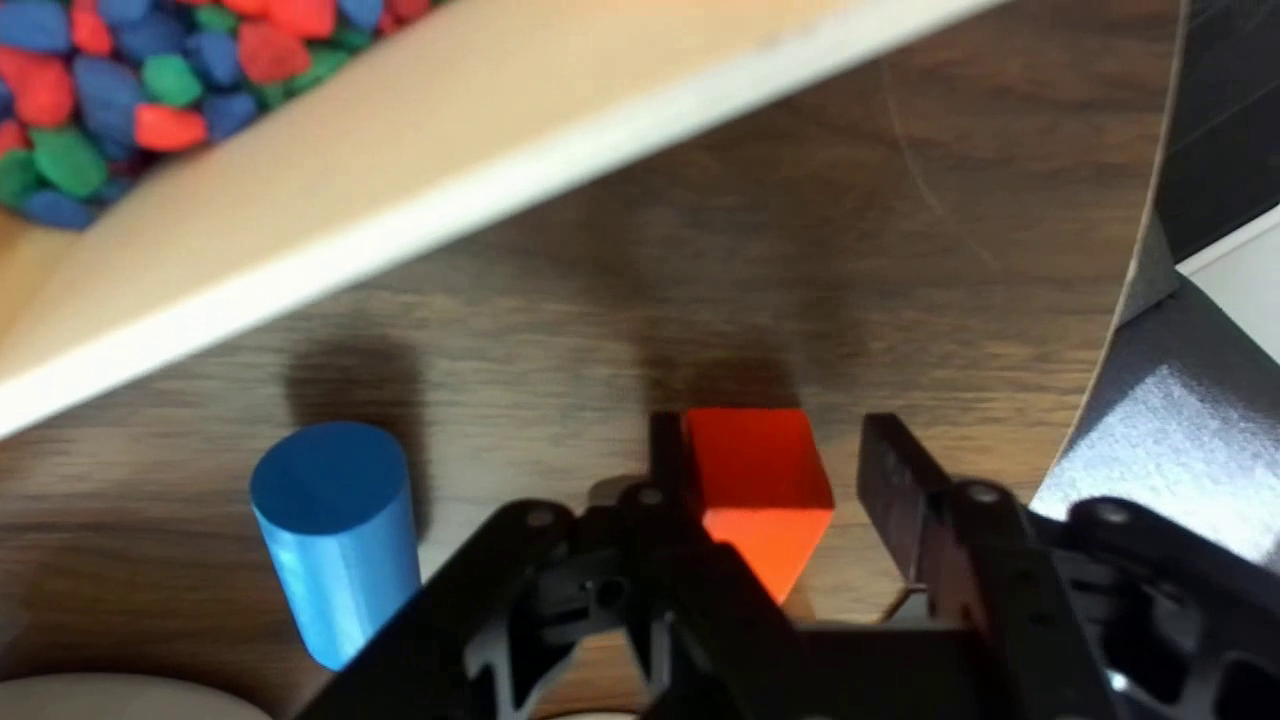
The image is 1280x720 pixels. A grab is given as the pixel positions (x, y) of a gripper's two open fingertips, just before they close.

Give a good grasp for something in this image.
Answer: [[254, 527], [470, 514]]

